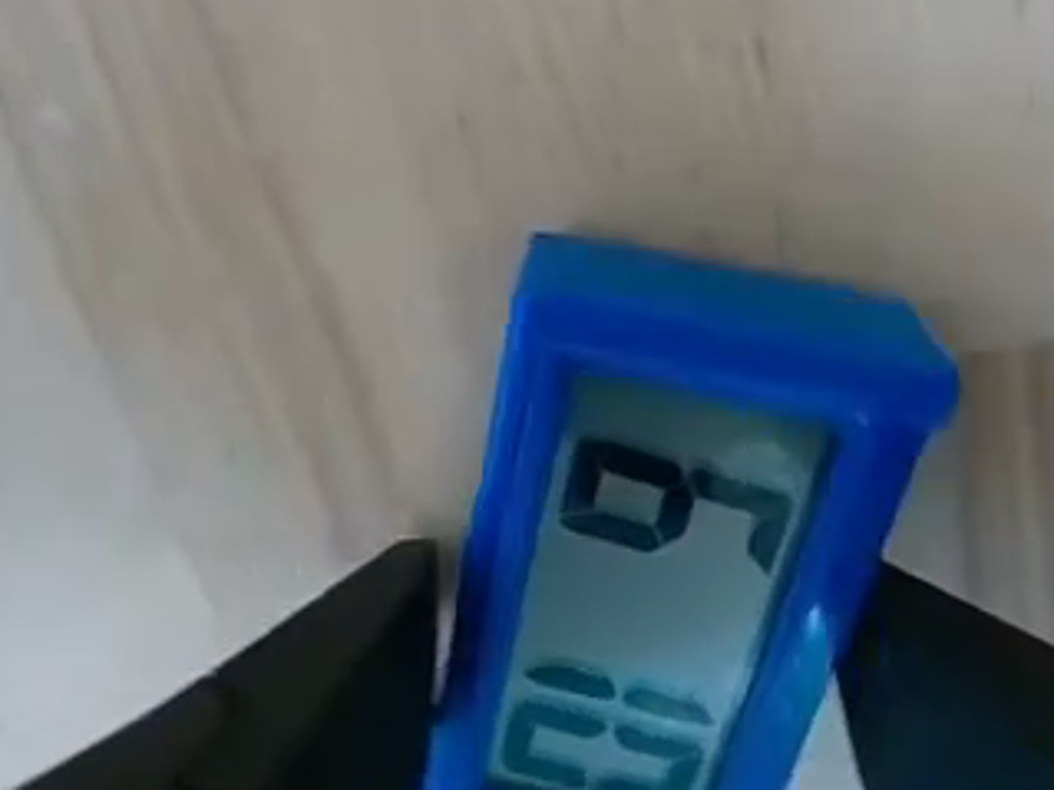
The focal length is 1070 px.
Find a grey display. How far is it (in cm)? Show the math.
Location: (685, 583)
Opposite edges: (529, 574), (760, 629)
Size in the image = sqrt((760 - 529)^2 + (629 - 574)^2) = 237 px
Physical size: about 2.0 cm
Distance = focal length * physical size / size in the image = 1070 * 2.0 / 237 = 9.0 cm
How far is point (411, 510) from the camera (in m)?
0.095
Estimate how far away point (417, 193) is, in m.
0.082
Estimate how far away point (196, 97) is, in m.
0.080
